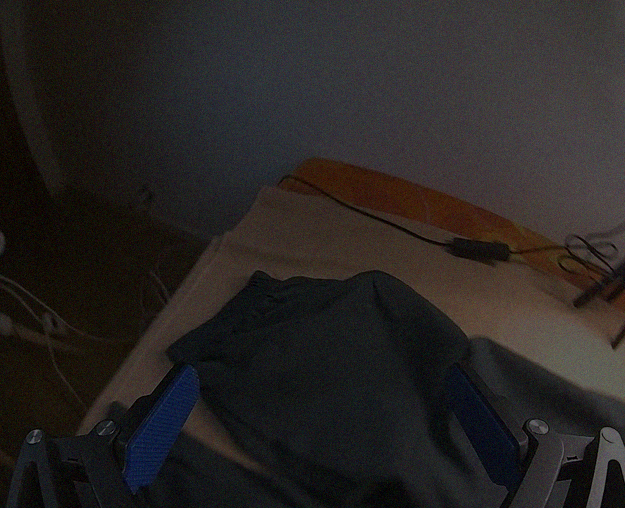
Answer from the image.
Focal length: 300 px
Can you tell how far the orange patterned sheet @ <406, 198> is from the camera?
370 mm
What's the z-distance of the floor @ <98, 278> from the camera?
701 mm
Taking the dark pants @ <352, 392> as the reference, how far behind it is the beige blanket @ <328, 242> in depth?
124 mm
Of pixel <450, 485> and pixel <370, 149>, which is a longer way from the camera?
pixel <370, 149>
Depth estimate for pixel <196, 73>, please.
394 mm
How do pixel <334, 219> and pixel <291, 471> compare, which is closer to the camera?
pixel <291, 471>
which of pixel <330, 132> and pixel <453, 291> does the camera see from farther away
pixel <330, 132>
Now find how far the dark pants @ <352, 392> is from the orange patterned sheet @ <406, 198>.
265 mm
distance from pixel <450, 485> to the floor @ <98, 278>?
914 mm
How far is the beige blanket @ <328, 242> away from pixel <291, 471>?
219 mm
